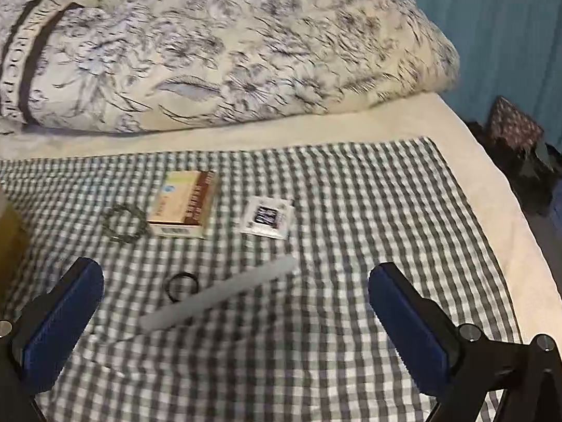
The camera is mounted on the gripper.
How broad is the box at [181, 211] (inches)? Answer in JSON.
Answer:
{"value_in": 3}
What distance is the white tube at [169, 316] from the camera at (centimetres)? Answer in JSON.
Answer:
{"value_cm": 33}
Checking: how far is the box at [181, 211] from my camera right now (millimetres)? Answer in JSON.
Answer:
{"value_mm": 413}
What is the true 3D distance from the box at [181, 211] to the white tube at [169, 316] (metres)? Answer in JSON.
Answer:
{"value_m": 0.14}
